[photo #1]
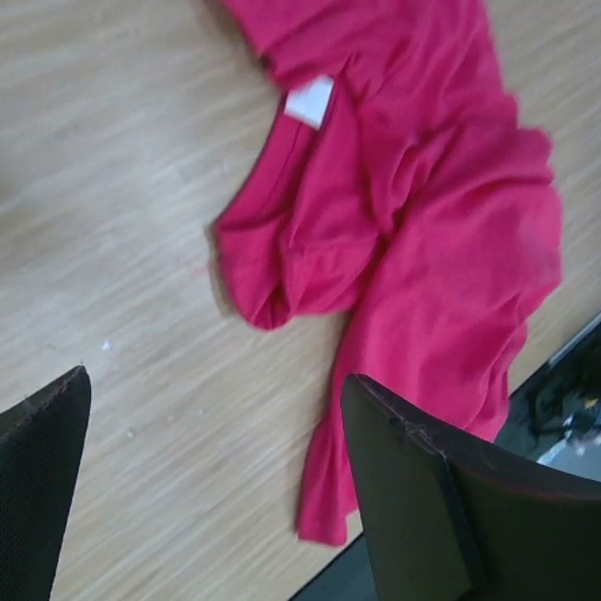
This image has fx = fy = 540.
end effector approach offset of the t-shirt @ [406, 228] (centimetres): 17
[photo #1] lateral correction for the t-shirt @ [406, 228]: right
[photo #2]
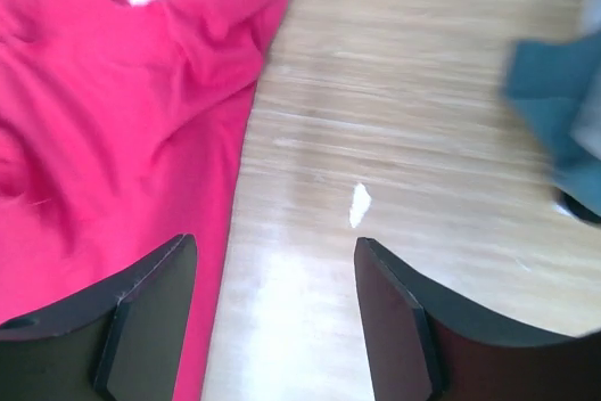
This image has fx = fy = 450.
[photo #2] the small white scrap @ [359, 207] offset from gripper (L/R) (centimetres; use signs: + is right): +6
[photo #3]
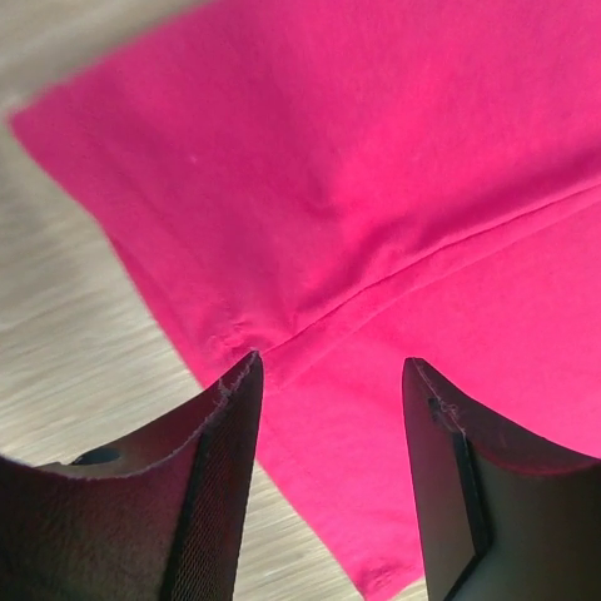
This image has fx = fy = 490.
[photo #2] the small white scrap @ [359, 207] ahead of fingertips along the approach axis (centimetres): 11
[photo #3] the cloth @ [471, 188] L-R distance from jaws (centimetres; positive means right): +5
